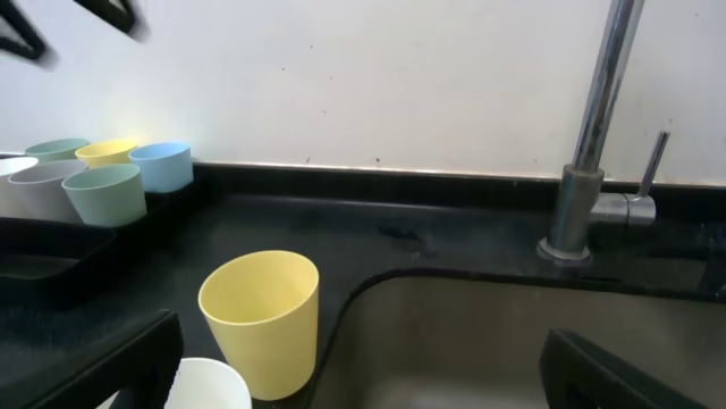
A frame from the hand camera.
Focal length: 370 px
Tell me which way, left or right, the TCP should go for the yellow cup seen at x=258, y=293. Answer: left
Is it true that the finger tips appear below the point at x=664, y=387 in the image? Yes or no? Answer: no
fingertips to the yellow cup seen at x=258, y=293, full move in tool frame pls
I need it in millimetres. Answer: 81 mm left, then 113 mm down, then 145 mm forward
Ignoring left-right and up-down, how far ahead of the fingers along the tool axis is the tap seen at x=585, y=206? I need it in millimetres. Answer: around 259 mm
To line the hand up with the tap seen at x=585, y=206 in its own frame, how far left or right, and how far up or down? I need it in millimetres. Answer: 218 mm right, then 96 mm down
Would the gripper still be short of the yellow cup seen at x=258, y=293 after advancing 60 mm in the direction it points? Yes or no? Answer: yes
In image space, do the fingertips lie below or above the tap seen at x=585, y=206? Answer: below
